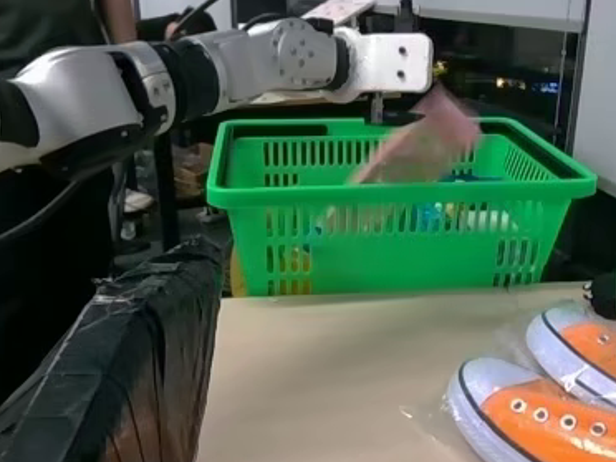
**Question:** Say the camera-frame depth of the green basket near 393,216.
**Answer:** About 64.5 cm.

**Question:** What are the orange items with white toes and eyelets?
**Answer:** They are a pair of sneakers.

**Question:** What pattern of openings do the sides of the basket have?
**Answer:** The sides have rows of narrow vertical slots.

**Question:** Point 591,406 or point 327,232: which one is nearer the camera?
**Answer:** Looks like point 591,406.

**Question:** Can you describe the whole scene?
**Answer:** A white and black robot arm reaches over a green plastic basket, with a blurred pinkish item beneath its end. In front is a tan surface with orange and white shoes on the right, and a dark, plastic-wrapped object stands at the lower left. The background is dark and cluttered.

